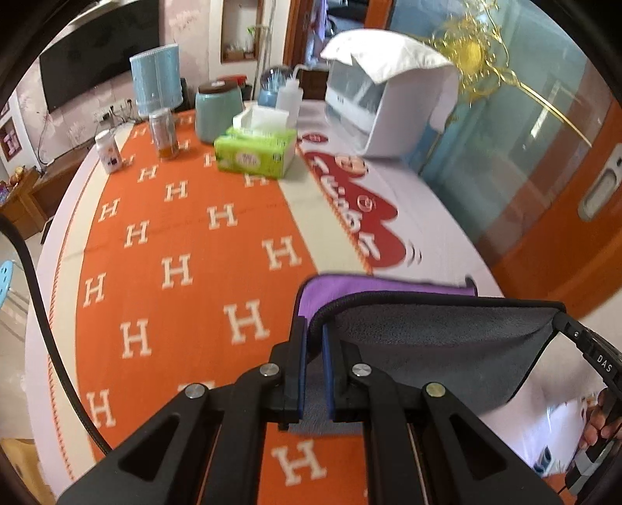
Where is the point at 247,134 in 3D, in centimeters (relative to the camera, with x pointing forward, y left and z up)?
(36.8, 10.9, 22.6)

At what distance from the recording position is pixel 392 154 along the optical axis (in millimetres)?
492

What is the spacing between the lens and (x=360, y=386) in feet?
0.23

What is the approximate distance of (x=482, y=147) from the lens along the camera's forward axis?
0.41m

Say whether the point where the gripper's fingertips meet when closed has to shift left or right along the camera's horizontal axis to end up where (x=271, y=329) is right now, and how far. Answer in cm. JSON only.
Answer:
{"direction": "left", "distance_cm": 4.3}

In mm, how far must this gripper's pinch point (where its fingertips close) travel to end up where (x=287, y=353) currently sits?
45

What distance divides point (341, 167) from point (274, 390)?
464 mm

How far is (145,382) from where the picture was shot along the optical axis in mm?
201

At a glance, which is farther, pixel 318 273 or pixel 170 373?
pixel 318 273

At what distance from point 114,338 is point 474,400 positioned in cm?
43.0

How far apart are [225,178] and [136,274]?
8.99 inches

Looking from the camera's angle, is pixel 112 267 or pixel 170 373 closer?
pixel 170 373

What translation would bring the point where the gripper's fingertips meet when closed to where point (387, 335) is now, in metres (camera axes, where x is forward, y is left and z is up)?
(0.003, -0.046, -0.009)

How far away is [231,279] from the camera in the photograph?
29.2 centimetres

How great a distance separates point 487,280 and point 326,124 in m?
0.55

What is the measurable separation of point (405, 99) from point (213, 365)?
53.7 centimetres

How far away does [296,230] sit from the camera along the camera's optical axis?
349mm

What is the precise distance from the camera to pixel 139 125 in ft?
1.72

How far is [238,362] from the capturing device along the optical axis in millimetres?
238

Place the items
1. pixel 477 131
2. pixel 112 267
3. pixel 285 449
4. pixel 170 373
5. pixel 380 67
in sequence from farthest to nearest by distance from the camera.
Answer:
pixel 477 131
pixel 380 67
pixel 112 267
pixel 170 373
pixel 285 449

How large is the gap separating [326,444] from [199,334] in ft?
0.61

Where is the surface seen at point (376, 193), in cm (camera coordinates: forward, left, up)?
(43.1, -12.8, 13.3)

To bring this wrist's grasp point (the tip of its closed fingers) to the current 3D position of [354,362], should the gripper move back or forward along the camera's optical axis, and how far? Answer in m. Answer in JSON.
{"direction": "back", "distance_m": 0.047}

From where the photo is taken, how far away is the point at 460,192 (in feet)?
1.61

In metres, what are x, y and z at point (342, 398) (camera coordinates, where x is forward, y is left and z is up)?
(0.067, -0.010, -0.043)

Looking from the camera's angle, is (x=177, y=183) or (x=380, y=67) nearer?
(x=380, y=67)

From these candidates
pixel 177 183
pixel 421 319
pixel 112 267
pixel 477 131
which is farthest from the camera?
pixel 477 131
